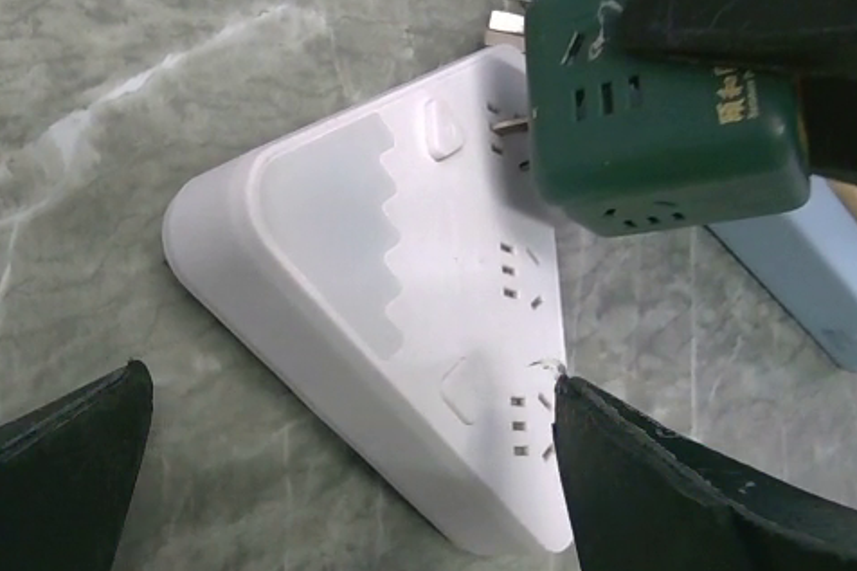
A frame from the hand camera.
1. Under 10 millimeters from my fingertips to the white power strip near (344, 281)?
No.
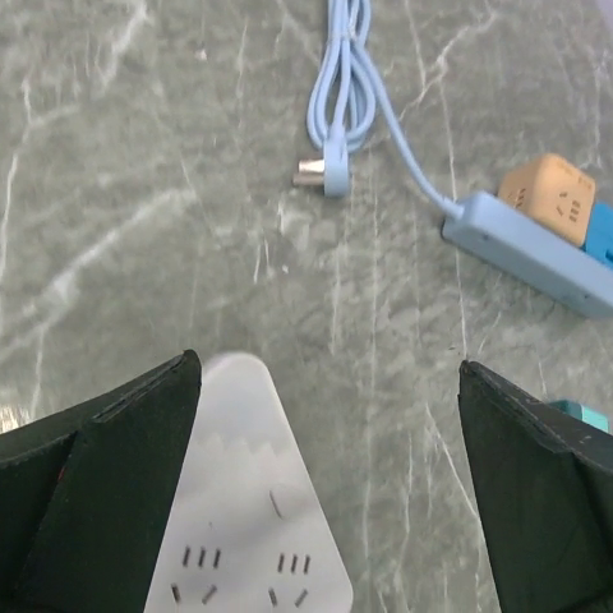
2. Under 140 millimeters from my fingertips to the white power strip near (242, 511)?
Yes.
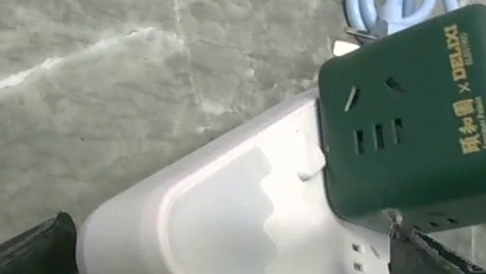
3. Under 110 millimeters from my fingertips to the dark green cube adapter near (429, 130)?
Yes.
